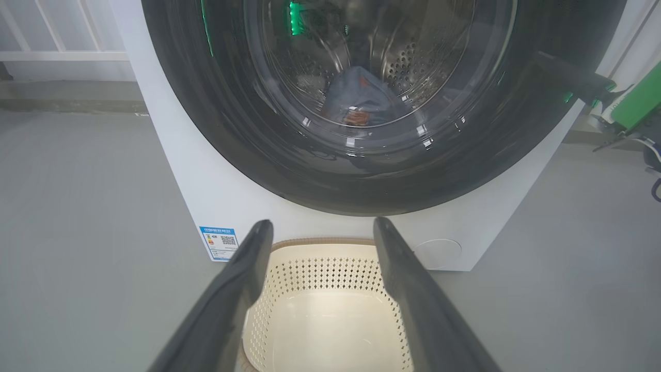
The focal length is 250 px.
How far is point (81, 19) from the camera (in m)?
0.874
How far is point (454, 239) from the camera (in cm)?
47.0
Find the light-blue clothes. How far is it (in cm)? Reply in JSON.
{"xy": [356, 98], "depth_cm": 44.1}
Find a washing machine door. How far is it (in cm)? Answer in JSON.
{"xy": [248, 129], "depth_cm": 31.9}
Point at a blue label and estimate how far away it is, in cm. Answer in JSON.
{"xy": [219, 242], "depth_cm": 50.5}
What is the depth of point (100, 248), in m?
0.561
